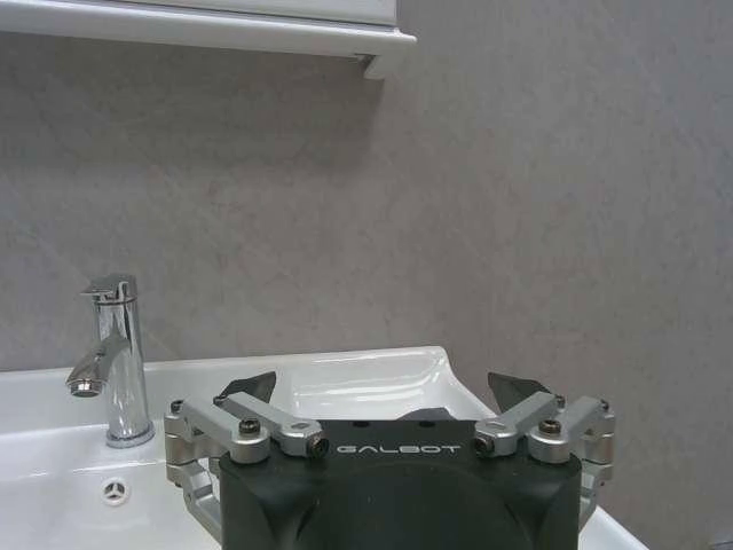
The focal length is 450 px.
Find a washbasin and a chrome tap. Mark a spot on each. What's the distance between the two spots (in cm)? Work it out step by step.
Washbasin: at (77, 493), depth ≈ 45.3 cm
Chrome tap: at (120, 354), depth ≈ 47.3 cm
Gap across the image ≈ 14.4 cm
Depth gap = 47.3 − 45.3 = 2.0 cm
Straight-line distance = √(gap across the image² + depth gap²) = √(14.4² + 2.0²) = 14.5 cm
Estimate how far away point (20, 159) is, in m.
0.505
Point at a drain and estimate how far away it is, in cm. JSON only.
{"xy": [116, 492], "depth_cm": 45.7}
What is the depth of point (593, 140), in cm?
66.7
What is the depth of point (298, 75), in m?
0.553
